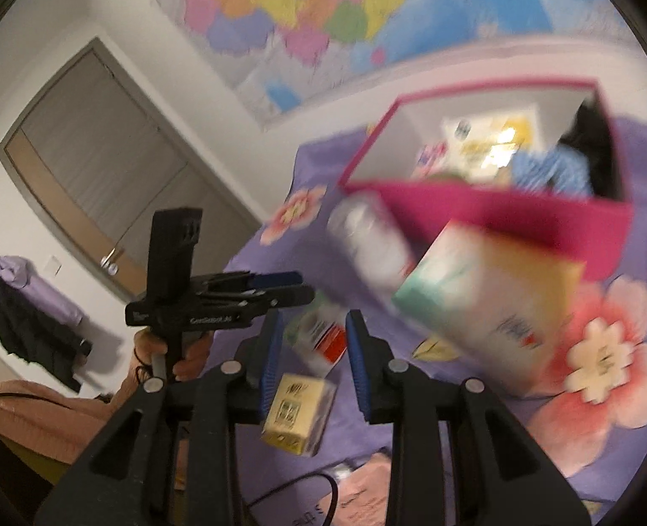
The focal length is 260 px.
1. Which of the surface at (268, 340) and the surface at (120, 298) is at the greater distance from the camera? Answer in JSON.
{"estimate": "surface at (120, 298)"}
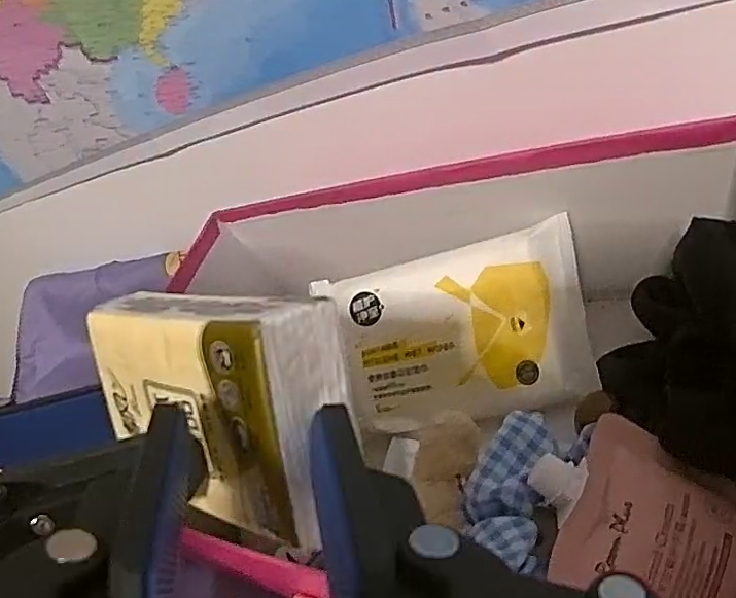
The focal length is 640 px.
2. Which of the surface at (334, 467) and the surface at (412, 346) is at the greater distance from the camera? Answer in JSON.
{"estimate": "surface at (412, 346)"}
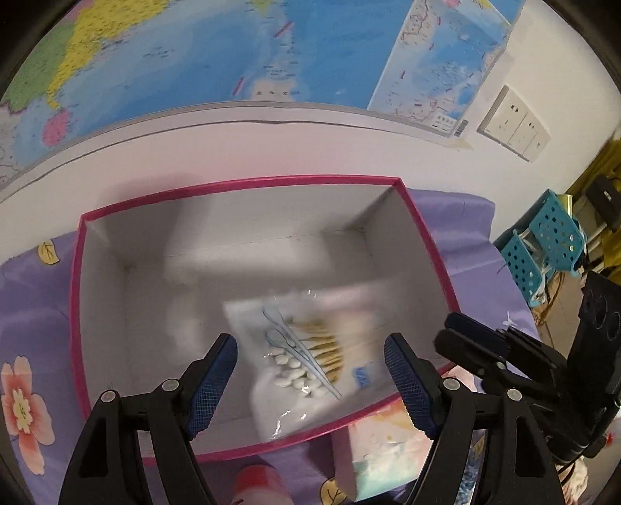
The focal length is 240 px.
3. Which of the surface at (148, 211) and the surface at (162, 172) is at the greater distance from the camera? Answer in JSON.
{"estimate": "surface at (162, 172)"}
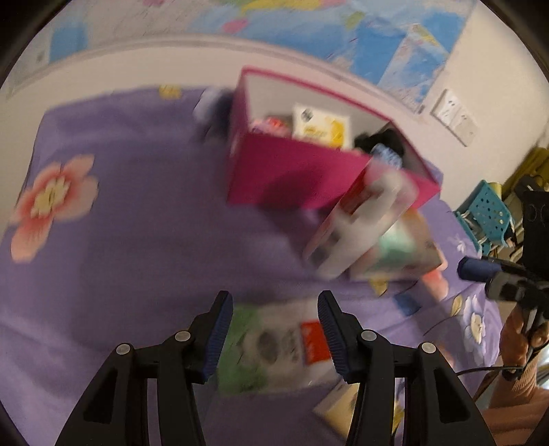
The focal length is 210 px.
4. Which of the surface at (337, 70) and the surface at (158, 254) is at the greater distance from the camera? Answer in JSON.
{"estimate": "surface at (337, 70)"}
